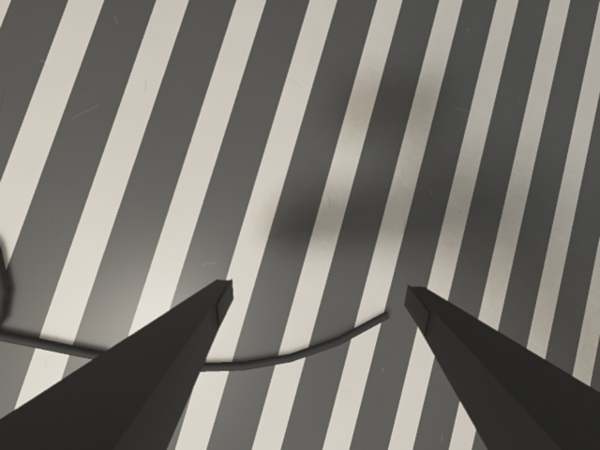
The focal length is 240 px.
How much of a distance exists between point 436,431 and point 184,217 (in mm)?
233

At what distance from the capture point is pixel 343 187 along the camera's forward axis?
169 millimetres

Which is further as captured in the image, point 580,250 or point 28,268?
point 580,250

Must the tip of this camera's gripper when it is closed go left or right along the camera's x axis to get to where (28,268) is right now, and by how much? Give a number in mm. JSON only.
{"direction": "left", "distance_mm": 168}

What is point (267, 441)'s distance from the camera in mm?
157

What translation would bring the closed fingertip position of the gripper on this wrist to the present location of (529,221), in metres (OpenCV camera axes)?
(0.173, -0.032, 0.084)

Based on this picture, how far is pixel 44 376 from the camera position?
0.460ft

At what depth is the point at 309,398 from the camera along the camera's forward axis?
0.161 meters

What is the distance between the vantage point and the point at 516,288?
18.5 cm

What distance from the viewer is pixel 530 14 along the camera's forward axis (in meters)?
0.195

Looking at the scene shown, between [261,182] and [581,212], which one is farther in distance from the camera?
[581,212]

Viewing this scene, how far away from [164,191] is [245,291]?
0.082 meters

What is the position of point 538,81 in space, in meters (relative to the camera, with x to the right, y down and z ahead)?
(0.194, -0.117, 0.194)

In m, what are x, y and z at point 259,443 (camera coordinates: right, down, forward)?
(-0.027, 0.143, 0.156)

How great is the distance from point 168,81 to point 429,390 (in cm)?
27.9

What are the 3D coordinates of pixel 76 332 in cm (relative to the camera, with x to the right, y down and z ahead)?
(-13.4, 6.4, 14.3)

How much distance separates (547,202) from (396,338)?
165 mm

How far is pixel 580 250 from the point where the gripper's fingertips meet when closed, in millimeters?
238

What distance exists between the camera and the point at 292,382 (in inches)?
6.29

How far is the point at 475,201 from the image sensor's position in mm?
183

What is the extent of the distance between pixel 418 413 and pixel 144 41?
314 millimetres

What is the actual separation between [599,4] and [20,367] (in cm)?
50.4

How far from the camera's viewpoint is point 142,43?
0.502ft
